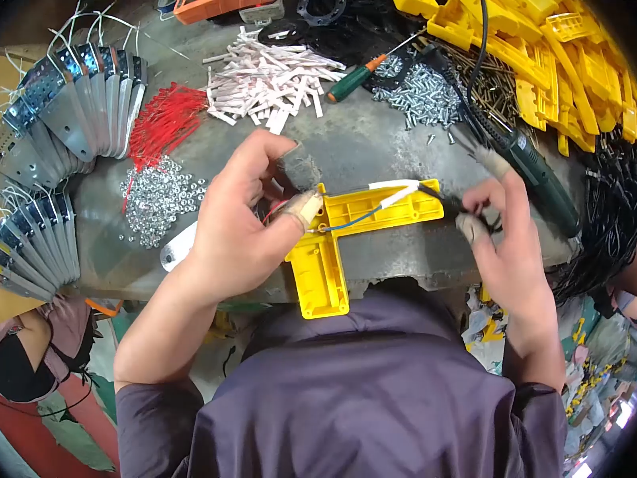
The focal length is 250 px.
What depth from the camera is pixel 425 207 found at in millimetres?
201

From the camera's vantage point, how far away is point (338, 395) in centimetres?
15.8

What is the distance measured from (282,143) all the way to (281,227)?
5.1 cm

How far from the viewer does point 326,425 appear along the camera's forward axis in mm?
140

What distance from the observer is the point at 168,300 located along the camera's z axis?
16.5 centimetres

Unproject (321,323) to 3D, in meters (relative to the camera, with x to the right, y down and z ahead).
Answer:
(0.005, 0.100, 0.279)

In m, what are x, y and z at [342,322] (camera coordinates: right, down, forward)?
(0.029, 0.097, 0.272)

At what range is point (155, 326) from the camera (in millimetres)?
170

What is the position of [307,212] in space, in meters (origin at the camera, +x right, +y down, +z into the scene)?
(-0.007, -0.017, 0.156)

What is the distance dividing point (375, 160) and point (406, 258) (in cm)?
10.3

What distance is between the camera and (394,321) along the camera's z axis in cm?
26.3

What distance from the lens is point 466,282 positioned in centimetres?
24.0

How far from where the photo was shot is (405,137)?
0.225 m

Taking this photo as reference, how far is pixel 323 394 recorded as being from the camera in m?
0.160
